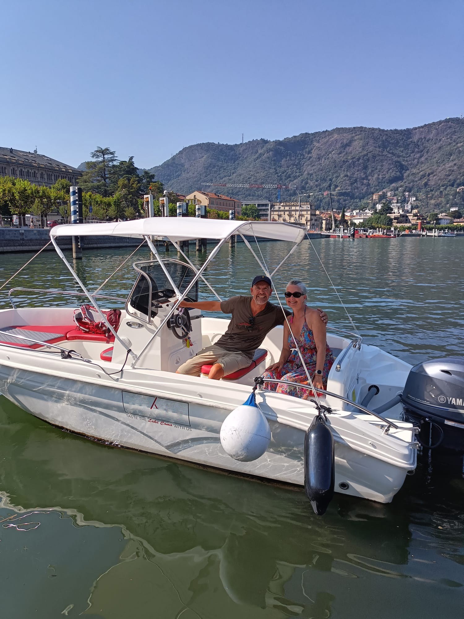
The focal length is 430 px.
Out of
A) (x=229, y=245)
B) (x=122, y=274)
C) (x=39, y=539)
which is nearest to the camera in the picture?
(x=39, y=539)

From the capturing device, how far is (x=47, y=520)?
377 centimetres

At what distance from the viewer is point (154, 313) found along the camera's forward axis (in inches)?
191

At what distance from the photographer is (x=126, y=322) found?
4840 mm

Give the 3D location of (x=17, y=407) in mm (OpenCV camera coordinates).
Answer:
(-2972, 1350, 5980)

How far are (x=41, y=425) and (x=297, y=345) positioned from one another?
3.56 m

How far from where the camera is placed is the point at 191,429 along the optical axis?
4.09 m

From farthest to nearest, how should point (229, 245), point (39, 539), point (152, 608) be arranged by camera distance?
point (229, 245) > point (39, 539) > point (152, 608)

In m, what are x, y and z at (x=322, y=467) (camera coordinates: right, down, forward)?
(0.67, 1.18, 3.23)

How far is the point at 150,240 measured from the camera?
450 cm

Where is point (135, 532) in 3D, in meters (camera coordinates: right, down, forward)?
(-0.81, 1.87, 3.63)

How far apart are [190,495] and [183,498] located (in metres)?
0.07

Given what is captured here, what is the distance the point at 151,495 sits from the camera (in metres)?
4.10

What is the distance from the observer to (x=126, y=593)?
2982 mm

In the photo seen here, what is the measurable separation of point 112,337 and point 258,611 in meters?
4.09

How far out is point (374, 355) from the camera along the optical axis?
5.46 m

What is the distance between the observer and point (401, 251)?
51.2m

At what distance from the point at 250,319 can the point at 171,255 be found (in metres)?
3.55

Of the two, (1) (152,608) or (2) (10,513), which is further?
(2) (10,513)

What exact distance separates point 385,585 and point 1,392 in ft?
15.1

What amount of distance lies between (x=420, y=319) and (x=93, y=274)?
16223 millimetres

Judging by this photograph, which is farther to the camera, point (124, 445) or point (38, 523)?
point (124, 445)

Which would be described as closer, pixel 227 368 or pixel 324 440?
pixel 324 440
